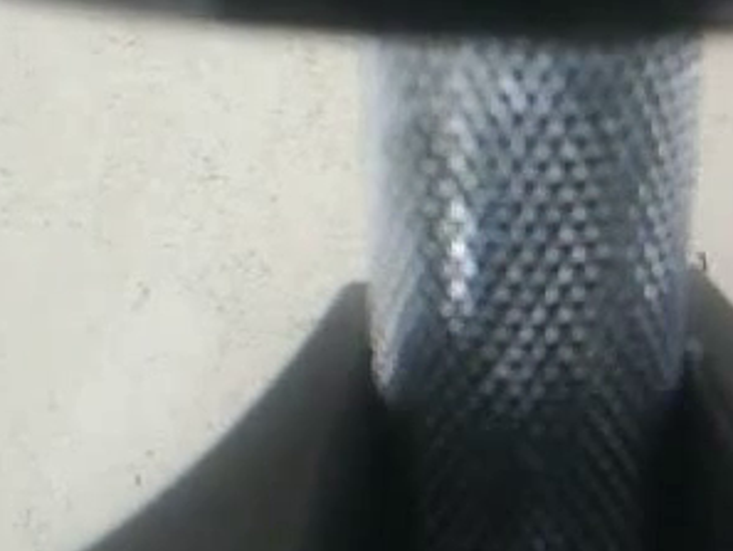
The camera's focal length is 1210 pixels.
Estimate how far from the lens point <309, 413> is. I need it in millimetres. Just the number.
98
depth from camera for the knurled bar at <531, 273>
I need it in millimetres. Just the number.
90
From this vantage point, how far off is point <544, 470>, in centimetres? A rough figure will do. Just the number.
10
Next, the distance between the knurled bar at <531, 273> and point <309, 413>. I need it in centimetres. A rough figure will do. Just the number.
2
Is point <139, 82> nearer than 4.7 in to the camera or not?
no
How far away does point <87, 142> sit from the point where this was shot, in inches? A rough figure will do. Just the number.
11
